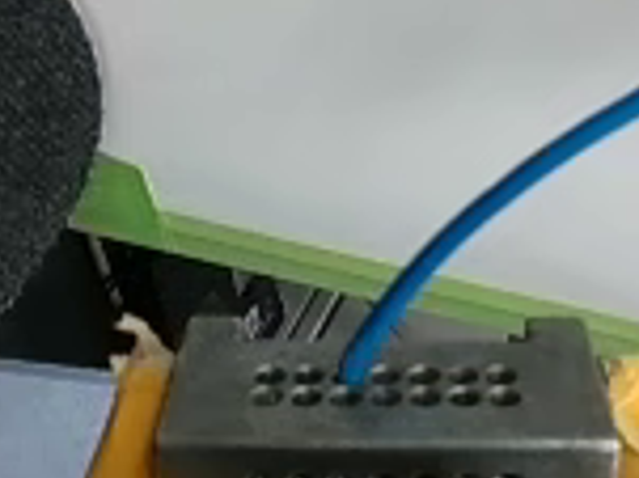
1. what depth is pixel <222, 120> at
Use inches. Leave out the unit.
17.3
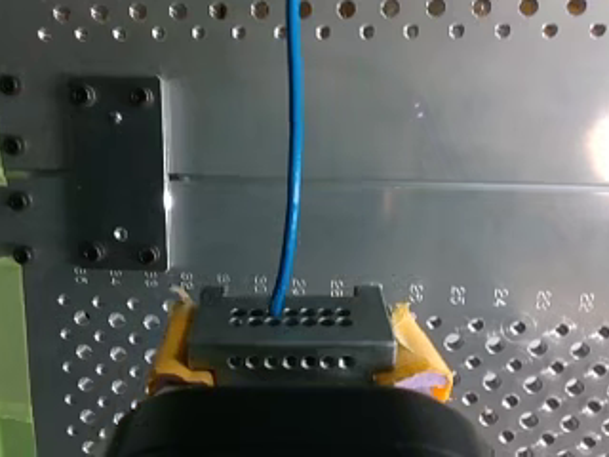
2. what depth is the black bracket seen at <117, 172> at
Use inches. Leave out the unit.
11.5
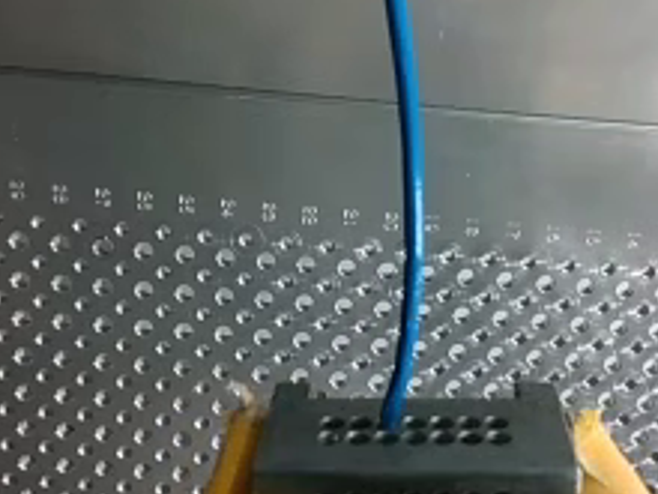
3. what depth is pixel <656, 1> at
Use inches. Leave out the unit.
16.1
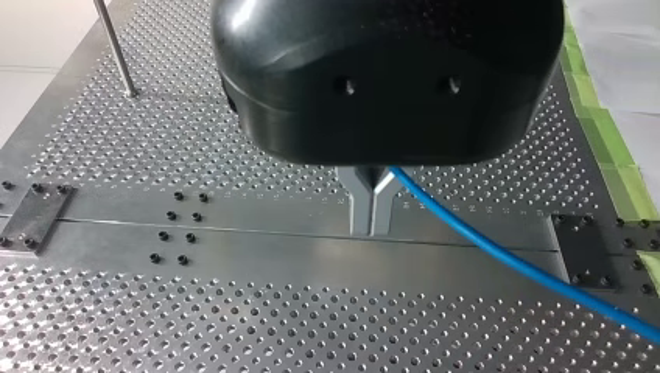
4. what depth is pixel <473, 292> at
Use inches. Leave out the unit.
19.7
